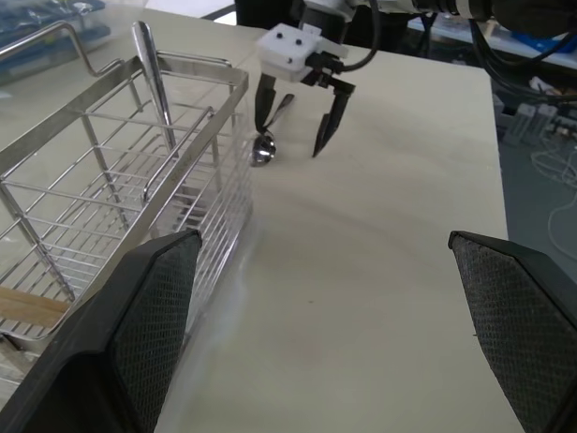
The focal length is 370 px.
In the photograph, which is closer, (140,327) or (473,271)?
(140,327)

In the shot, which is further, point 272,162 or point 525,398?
point 272,162

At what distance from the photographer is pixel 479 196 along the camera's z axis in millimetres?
394

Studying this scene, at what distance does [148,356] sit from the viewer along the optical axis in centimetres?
6.9

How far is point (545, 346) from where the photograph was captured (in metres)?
0.064

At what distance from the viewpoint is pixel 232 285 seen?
29.2 centimetres

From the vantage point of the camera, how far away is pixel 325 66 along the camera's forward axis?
341 millimetres

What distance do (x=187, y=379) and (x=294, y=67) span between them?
0.847 ft

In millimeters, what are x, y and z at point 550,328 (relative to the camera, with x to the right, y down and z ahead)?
(45, 19, 62)

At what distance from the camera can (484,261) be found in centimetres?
8.5

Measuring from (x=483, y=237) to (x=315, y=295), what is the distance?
0.208 m

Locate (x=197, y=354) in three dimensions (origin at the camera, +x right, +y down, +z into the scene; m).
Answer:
(-0.062, 0.094, 0.251)

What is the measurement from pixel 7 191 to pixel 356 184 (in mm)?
298

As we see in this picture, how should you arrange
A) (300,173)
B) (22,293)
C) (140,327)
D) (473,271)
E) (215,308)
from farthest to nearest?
(300,173)
(215,308)
(22,293)
(473,271)
(140,327)

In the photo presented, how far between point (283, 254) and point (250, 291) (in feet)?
0.151

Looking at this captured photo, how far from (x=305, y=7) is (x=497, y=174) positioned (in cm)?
28.3

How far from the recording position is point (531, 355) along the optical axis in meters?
0.068

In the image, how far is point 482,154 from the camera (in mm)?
455

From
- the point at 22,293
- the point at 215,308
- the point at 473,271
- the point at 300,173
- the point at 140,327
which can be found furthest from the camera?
the point at 300,173

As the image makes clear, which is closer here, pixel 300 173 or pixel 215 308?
pixel 215 308

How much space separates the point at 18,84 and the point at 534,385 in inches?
25.35

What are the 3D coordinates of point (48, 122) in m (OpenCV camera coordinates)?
(-0.131, -0.051, 0.201)

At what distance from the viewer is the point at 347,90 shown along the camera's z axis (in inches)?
14.69
